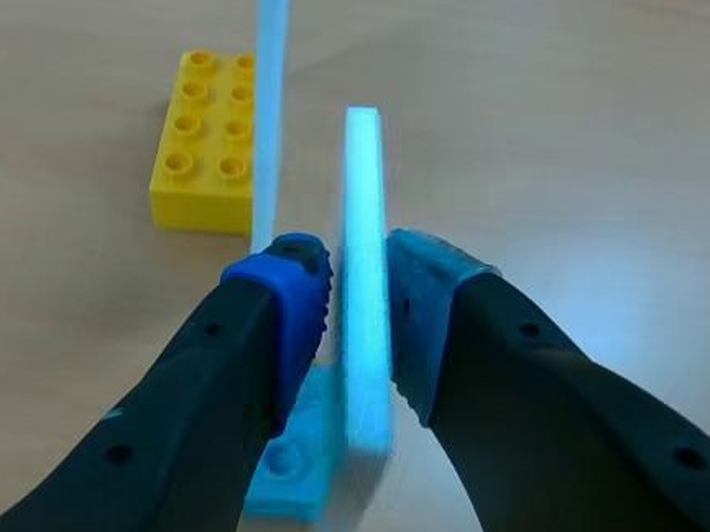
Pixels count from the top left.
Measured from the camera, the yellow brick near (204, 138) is 19.1 cm away.
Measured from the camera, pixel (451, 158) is 22.4 cm away.
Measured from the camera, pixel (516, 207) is 21.7 cm away.
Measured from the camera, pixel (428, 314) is 13.0 cm away.
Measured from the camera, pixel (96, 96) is 21.5 cm away.
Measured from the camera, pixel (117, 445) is 8.1 cm away.
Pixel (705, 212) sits 23.0 cm from the camera.
